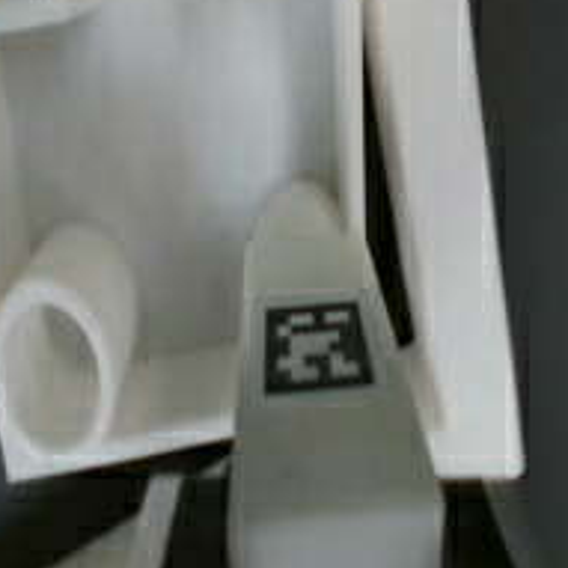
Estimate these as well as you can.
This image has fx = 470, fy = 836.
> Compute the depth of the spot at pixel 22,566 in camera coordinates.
17.6 cm
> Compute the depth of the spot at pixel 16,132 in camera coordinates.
14.0 cm
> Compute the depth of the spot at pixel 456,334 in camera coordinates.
13.0 cm
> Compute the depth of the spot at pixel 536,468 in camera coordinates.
17.7 cm
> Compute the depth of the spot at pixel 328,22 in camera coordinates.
13.6 cm
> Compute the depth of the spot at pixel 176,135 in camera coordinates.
14.2 cm
